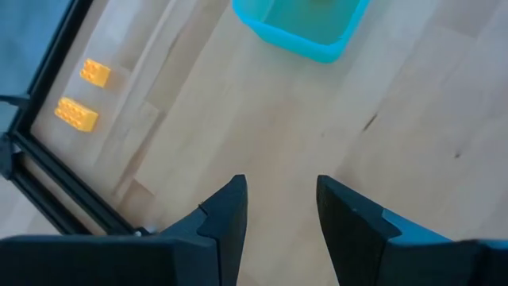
[INFO] left or right from the fingertips to the yellow four-stud block @ x=71, y=111: left
[INFO] gripper approach offset of the yellow four-stud block @ x=71, y=111: 29cm
